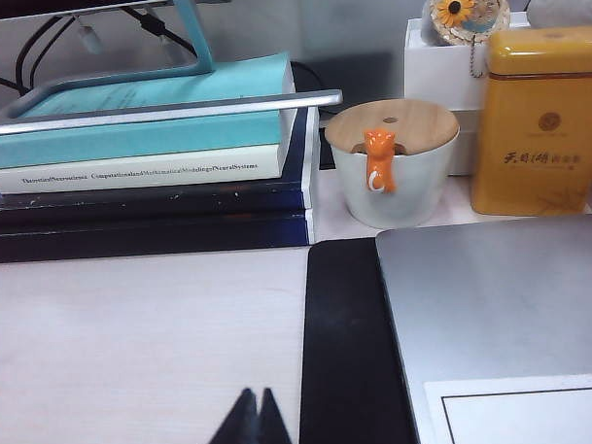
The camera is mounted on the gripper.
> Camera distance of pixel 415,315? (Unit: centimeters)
25.9 centimeters
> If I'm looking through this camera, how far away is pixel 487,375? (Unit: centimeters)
22.1 centimeters
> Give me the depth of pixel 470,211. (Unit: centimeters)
37.8 centimeters
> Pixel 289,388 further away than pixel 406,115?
no
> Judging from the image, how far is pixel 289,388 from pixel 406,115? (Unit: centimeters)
23.2 centimeters
